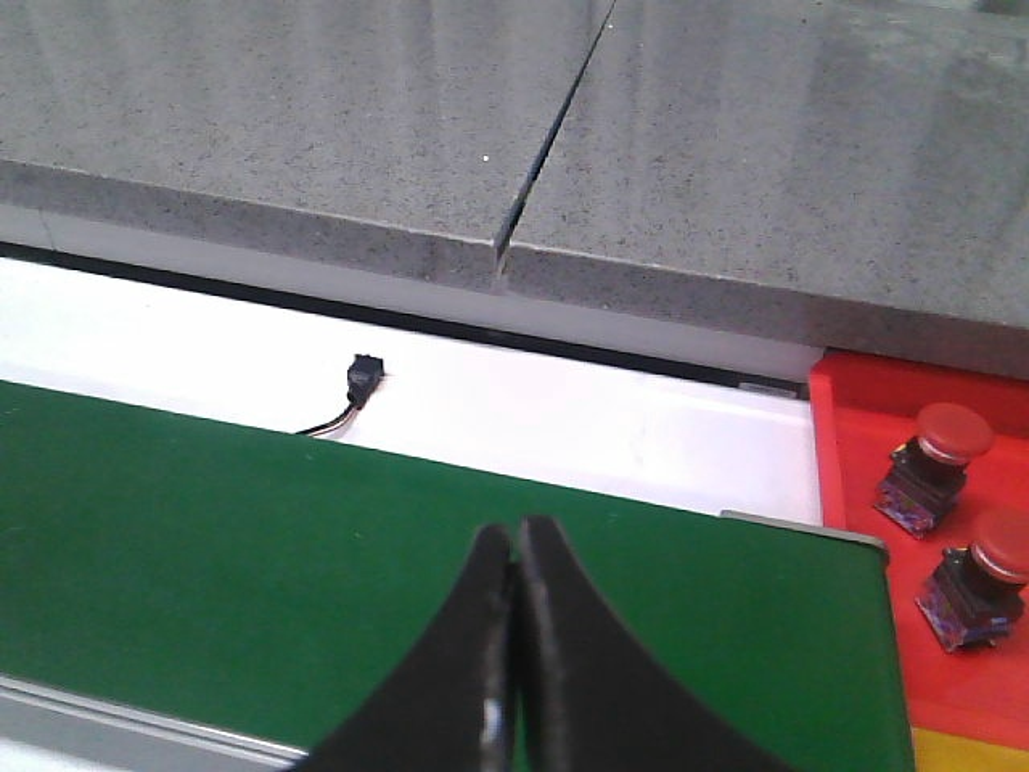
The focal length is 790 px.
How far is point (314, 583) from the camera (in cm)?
34.8
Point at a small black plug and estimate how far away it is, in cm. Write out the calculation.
Position in the image: (365, 370)
Opposite edges: (349, 402), (374, 357)
Size in the image = √((374 - 349)² + (402 - 357)²) = 51 px
True size ≈ 3.6 cm
Depth = focal length × true size / size in the image = 790 × 3.6 / 51 = 55.8 cm
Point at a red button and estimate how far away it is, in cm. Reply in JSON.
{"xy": [955, 430], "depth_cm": 42.3}
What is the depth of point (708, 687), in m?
0.324
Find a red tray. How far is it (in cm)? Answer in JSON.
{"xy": [865, 398], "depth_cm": 53.0}
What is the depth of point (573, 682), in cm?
7.2
